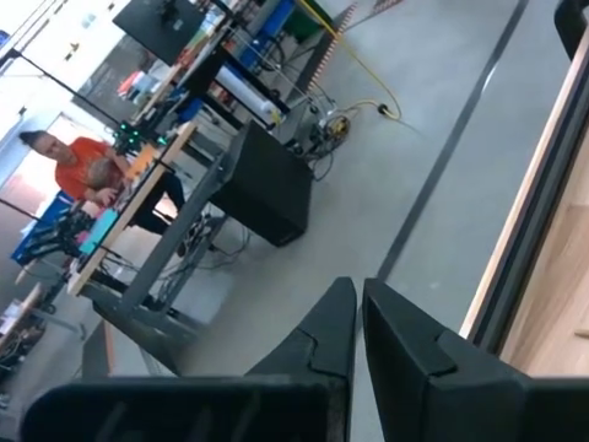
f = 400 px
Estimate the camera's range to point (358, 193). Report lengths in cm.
Its depth is about 223 cm.
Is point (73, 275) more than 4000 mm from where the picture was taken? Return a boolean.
false
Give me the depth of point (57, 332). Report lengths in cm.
Maybe 552 cm.
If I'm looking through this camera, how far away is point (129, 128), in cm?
311 cm, roughly.
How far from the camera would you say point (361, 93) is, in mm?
Roughly 2937 mm from the viewpoint.
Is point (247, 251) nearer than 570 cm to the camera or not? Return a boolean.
true
